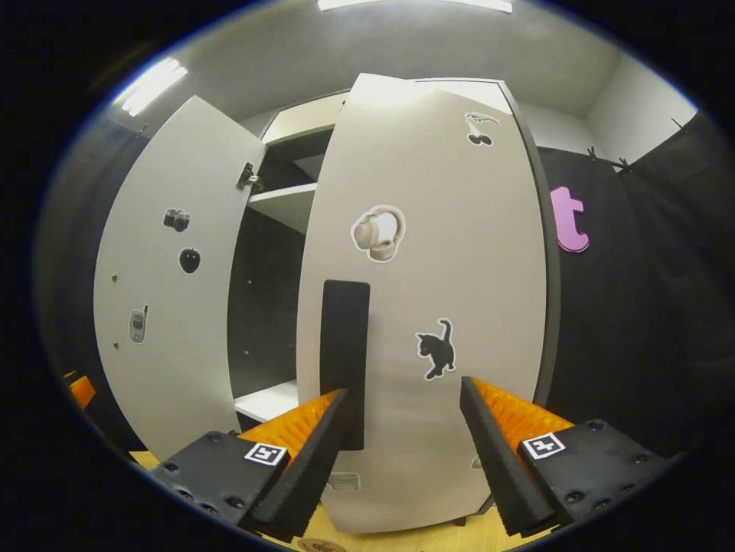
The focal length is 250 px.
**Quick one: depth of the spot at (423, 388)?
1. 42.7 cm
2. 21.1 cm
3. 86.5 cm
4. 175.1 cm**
2

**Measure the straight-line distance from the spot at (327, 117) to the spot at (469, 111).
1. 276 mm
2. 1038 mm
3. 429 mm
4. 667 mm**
1

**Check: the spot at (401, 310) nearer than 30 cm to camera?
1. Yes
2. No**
1

